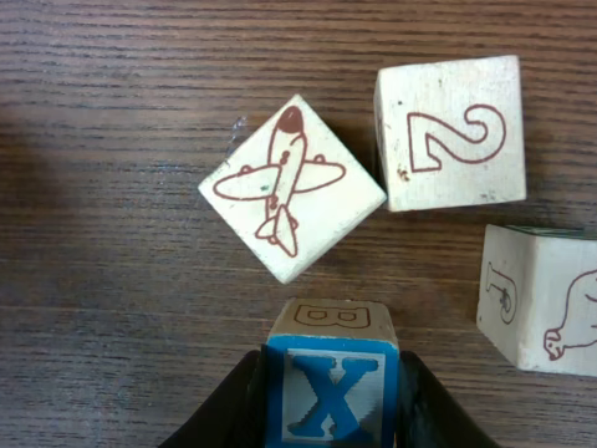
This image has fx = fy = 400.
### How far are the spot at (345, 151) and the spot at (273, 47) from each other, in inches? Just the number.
1.9

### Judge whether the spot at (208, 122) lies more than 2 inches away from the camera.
Yes

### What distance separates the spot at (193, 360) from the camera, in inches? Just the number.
5.0

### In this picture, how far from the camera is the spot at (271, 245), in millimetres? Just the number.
88

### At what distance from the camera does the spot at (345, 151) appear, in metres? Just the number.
0.084

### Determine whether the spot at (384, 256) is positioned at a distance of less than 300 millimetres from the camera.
Yes

